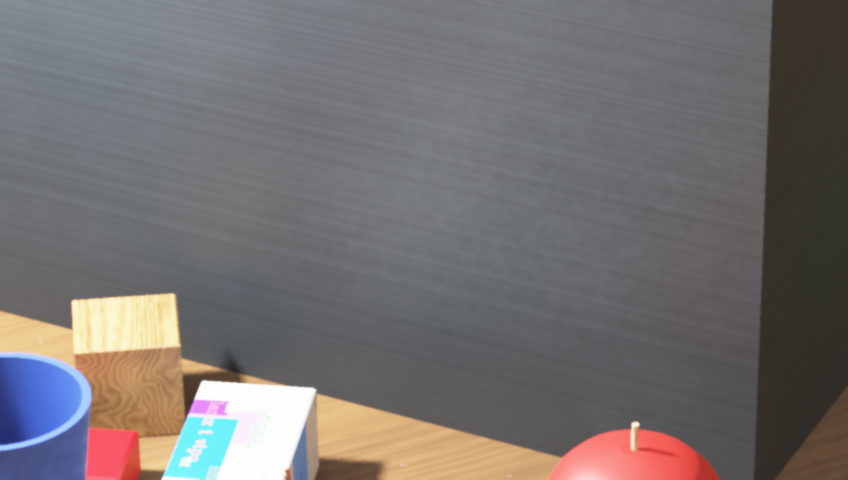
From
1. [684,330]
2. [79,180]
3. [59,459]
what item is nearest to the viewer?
[59,459]

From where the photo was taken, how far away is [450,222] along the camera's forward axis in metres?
1.245

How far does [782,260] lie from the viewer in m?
1.206

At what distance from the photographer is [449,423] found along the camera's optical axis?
128.9 centimetres

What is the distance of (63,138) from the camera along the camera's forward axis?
1.318m

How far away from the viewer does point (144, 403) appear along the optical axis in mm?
1280

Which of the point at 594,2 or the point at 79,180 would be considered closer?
the point at 594,2

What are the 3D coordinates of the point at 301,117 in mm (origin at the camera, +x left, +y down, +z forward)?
(47, -47, 1256)

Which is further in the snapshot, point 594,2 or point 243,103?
point 243,103

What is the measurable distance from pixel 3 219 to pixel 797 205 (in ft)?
1.129

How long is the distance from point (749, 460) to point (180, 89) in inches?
10.41

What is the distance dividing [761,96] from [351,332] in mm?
219

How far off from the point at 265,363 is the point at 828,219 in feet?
0.779

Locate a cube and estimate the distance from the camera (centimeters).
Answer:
[131, 363], 127.1 centimeters

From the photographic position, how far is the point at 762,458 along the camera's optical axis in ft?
4.050

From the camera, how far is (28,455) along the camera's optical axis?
1124 mm

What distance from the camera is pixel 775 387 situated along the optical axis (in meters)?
1.230

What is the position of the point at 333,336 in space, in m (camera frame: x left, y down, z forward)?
(0.036, 0.038, 1.297)
